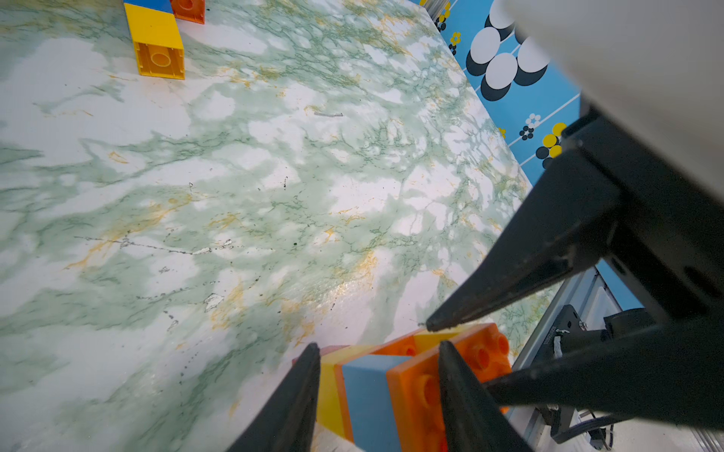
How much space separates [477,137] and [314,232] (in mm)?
437

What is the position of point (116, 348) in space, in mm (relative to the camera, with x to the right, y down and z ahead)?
(-149, 74, 147)

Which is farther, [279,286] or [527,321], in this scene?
[527,321]

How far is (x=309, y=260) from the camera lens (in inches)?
9.05

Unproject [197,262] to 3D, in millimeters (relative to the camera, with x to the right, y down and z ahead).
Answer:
(-128, 34, 184)

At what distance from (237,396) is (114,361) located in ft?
0.234

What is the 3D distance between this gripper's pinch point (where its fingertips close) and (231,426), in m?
0.134

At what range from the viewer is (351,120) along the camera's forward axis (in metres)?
0.340

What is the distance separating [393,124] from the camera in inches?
15.27

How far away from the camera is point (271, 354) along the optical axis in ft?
0.609

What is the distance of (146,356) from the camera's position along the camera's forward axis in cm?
15.2

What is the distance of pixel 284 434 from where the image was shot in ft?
0.202

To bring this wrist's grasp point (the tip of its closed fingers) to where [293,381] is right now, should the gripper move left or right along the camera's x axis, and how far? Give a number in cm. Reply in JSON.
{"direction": "left", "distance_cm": 2.3}

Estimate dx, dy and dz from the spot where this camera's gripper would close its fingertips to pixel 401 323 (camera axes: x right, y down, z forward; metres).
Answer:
(0.028, 0.055, 0.160)

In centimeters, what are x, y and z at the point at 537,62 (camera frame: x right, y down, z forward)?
(39.0, -33.6, 60.5)

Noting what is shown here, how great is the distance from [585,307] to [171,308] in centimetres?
61.9

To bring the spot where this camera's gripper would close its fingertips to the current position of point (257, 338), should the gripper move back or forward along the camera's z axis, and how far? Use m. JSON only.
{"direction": "forward", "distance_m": 0.090}

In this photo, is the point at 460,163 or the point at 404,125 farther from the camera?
the point at 460,163

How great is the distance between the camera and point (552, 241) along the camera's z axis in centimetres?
8.0

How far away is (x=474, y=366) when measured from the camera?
10.4cm

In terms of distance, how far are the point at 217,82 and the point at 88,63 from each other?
8.8 cm

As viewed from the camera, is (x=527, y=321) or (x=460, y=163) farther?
(x=460, y=163)

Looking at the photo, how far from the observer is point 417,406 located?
8.6 centimetres

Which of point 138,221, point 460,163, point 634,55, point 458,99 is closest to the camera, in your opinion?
point 634,55

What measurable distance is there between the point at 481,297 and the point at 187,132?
25.4 centimetres

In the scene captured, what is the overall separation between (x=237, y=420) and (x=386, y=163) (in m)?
0.281

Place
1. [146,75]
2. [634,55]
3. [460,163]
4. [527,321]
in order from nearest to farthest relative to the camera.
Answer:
1. [634,55]
2. [146,75]
3. [527,321]
4. [460,163]
